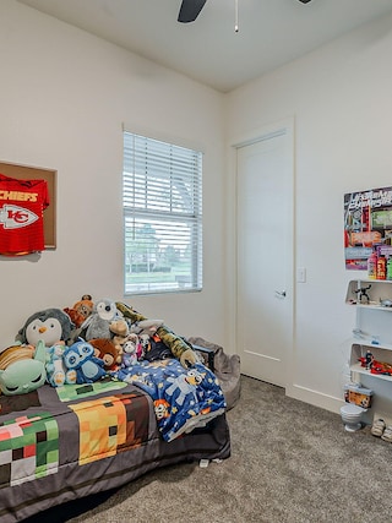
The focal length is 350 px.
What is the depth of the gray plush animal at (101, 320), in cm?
247.3
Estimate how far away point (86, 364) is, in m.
2.203
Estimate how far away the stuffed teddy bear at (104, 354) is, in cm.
235.0
